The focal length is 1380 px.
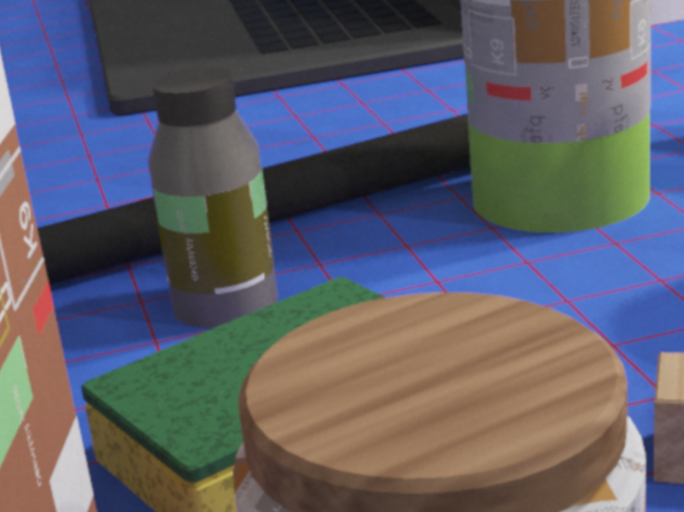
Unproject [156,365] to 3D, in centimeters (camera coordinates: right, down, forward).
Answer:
(-6.0, 3.6, 44.6)

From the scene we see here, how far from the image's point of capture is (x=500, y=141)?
57.6cm

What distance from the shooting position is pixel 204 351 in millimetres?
452

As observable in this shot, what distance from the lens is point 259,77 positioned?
31.10 inches

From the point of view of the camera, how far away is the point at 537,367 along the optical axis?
28.9cm

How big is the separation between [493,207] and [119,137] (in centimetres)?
24.8

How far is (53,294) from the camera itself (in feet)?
1.886

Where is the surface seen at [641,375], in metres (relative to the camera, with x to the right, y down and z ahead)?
(0.101, 0.040, 0.471)

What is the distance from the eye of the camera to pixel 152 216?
1.921ft

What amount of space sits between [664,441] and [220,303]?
188 millimetres

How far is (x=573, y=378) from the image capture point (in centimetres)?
28.3

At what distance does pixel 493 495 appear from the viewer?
25.6cm

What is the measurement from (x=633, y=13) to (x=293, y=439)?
33.5 cm
